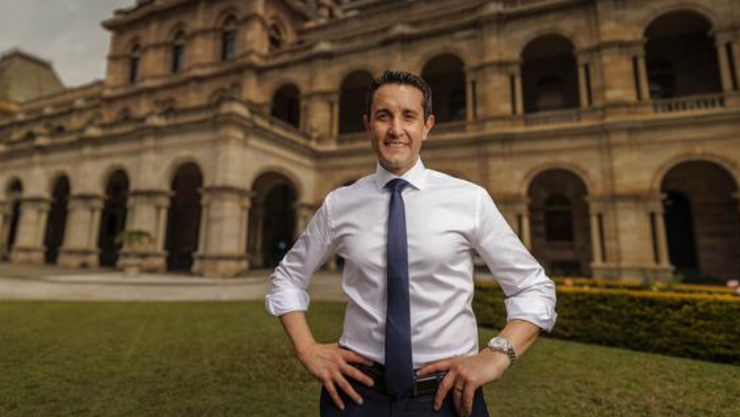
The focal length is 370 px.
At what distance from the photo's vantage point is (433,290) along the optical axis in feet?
4.84

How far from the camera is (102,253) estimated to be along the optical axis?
76.0 feet

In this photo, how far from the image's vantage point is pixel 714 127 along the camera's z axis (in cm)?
1325

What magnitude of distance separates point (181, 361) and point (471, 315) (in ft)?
16.5

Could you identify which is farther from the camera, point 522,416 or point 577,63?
point 577,63

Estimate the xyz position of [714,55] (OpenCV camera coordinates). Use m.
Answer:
(15.44, -6.86, 16.09)

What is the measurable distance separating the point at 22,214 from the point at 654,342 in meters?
28.0

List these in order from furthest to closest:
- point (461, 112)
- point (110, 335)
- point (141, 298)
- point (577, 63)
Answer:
point (461, 112) > point (577, 63) > point (141, 298) > point (110, 335)

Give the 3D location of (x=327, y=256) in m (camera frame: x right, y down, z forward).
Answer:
(-0.21, 0.24, 1.83)

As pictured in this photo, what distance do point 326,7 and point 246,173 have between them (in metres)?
17.2

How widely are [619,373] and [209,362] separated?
5.64 meters

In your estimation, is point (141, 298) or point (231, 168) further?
point (231, 168)

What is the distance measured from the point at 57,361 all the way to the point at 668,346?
913 centimetres

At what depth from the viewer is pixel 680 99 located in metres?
13.7

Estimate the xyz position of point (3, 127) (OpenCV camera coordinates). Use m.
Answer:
(-29.52, -6.53, 29.72)

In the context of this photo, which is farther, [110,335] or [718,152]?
[718,152]

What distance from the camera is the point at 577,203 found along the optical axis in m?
17.0

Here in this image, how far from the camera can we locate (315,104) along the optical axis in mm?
20017

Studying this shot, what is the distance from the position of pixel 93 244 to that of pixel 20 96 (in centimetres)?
2903

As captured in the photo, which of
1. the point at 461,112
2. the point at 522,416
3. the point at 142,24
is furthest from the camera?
the point at 142,24

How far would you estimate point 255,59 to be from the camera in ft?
69.6

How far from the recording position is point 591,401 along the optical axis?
13.4 feet

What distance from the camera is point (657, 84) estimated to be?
56.1ft
